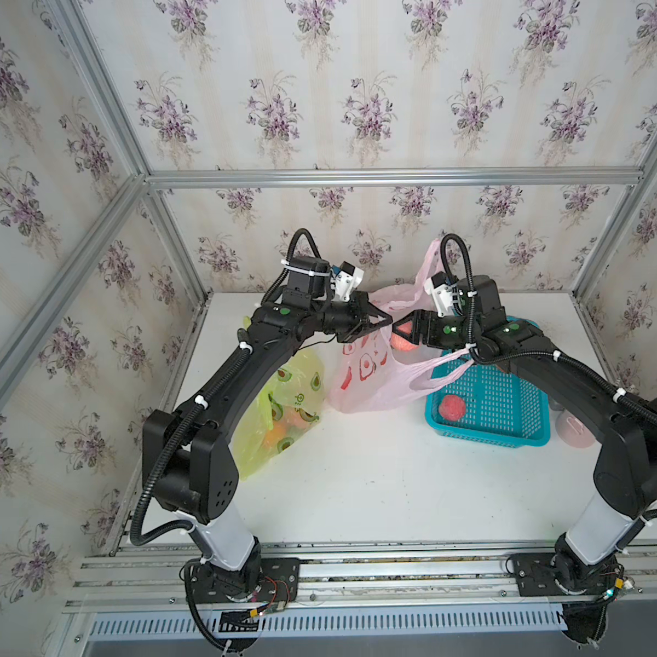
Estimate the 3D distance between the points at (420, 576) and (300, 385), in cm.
43.5
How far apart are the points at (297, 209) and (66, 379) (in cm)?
63.1
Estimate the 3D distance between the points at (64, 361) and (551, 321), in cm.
116.4
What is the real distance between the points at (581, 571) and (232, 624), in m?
0.610
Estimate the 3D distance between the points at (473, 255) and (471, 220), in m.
0.113
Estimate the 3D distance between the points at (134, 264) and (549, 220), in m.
1.059
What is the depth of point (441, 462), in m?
0.892
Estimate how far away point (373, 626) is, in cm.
70.1
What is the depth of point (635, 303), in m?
1.036
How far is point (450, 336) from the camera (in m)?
0.731
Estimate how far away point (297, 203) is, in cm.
104.1
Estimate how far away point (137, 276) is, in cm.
95.1
